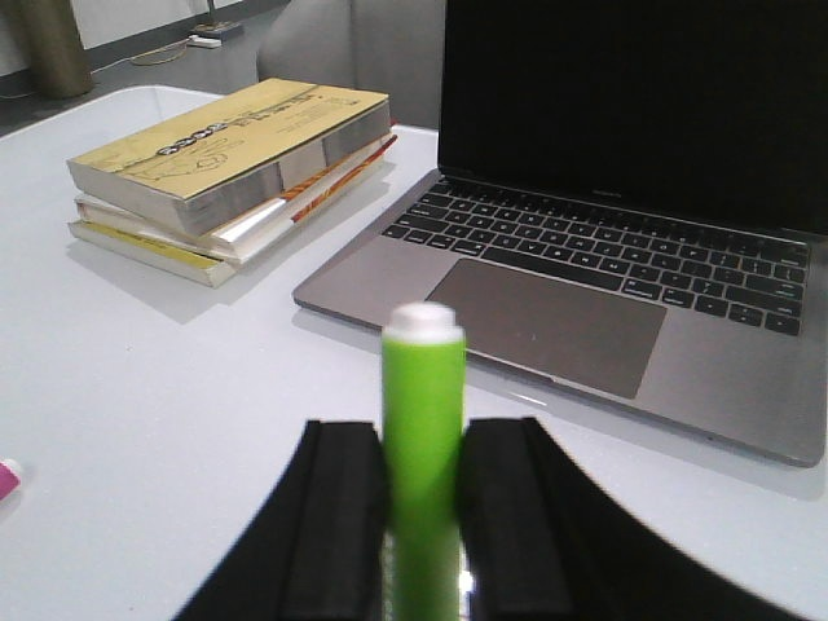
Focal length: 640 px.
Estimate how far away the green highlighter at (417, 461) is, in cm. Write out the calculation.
True size: about 1.2 cm
Endpoints: (386, 461), (457, 461)
Apparent size = 457 - 386 = 71 px
Distance from the camera = focal length * true size / apparent size = 640 * 1.2 / 71 = 10.8 cm
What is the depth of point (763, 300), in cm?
38.6
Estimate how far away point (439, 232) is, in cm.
46.9
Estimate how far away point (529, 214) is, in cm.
48.5
